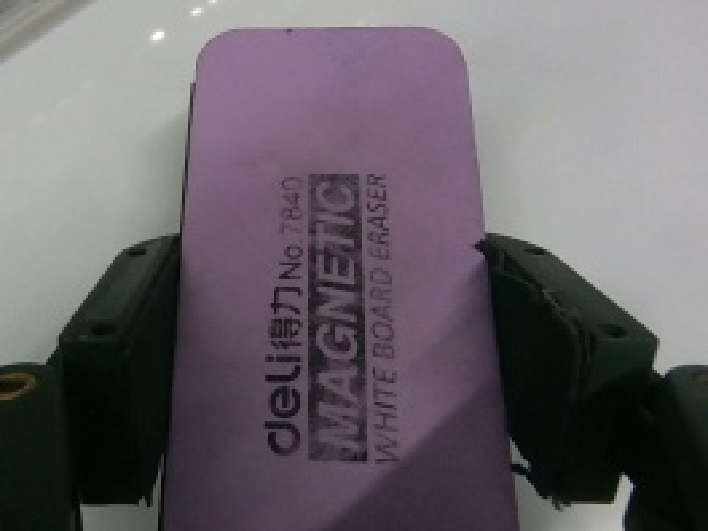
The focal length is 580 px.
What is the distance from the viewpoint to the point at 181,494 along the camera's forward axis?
0.243ft

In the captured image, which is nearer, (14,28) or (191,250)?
(191,250)

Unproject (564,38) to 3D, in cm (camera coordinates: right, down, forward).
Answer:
(5.0, -5.5, 14.8)

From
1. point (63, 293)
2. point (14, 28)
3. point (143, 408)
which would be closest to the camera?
point (143, 408)

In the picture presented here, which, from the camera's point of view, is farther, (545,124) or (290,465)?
(545,124)

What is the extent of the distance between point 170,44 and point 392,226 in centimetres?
9.0

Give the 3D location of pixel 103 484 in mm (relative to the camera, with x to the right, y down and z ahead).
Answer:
(-31, 27, 69)

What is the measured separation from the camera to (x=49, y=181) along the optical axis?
0.426 ft

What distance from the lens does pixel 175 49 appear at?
14.3 centimetres

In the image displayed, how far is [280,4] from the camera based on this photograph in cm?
14.8

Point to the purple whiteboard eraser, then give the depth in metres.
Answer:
[336,301], 0.085 metres

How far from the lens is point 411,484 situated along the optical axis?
7.8 cm

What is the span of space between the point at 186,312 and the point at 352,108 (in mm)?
43

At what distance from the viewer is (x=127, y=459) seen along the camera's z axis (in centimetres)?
6.8

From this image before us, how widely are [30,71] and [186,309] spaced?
3.91 inches

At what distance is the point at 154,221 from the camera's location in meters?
0.13

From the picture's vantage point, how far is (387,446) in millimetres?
79

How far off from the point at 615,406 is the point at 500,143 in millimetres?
79
